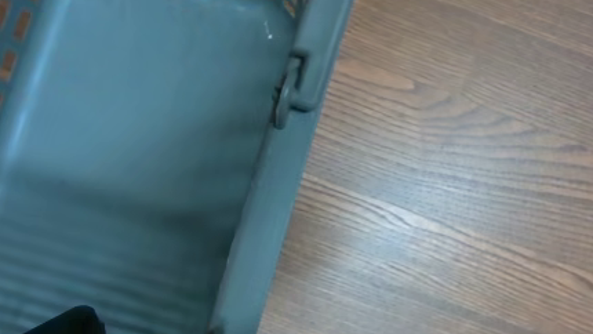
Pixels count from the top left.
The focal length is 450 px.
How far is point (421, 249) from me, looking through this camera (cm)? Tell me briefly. The depth of point (421, 249) is 42.2 cm.
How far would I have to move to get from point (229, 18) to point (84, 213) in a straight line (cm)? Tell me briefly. The straight-line distance between point (229, 18) and point (84, 213) is 21.8 cm.
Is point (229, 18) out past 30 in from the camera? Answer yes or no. no
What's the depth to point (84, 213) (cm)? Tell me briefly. In camera coordinates, point (84, 213) has a depth of 41.5 cm.
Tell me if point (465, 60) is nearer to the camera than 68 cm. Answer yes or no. yes
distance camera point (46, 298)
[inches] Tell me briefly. The z-distance from the camera to point (46, 298) is 16.2 in.
